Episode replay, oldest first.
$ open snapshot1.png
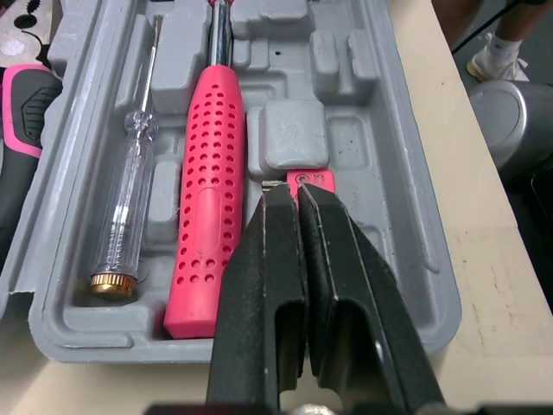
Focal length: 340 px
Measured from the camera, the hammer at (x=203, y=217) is 105 mm away.
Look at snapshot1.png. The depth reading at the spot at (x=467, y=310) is 106 mm.
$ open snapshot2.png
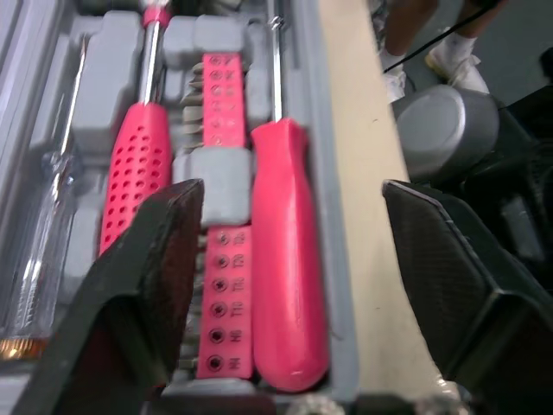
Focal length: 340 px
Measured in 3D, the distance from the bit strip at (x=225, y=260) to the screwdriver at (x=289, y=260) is 21 mm.
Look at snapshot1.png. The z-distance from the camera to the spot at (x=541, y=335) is 102 mm.
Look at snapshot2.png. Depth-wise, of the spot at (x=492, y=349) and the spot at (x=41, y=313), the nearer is the spot at (x=492, y=349).
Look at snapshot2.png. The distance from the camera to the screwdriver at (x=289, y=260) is 104 mm.
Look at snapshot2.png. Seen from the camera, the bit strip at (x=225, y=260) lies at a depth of 108 mm.
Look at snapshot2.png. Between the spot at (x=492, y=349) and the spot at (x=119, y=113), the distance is 136 mm.
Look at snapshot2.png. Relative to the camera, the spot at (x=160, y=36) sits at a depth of 143 mm.
